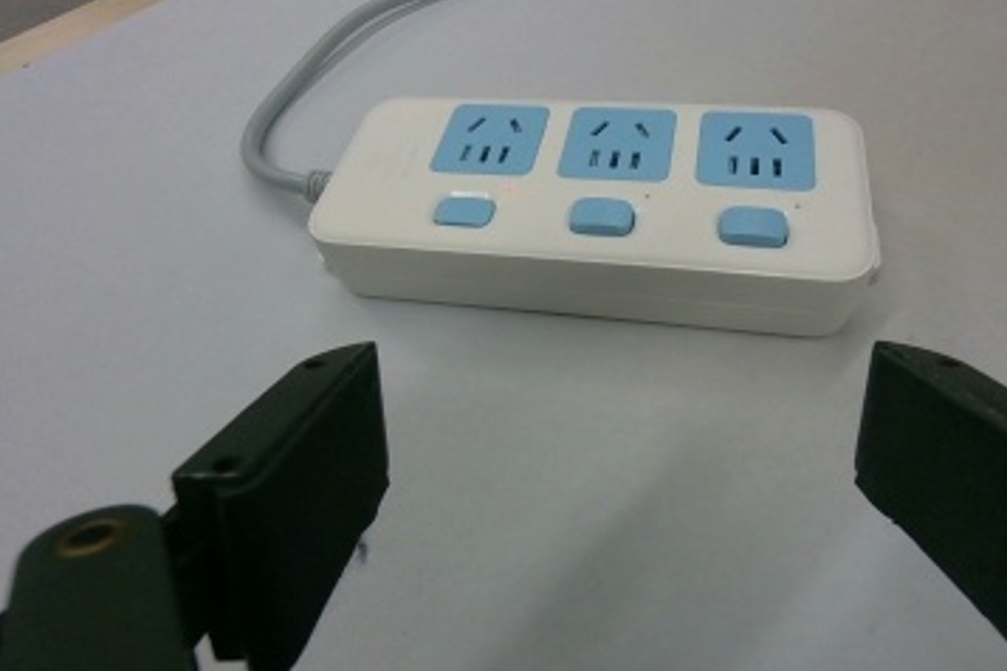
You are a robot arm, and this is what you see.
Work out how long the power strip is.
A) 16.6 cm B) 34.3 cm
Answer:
A)
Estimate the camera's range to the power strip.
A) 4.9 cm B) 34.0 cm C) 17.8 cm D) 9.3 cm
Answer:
C)
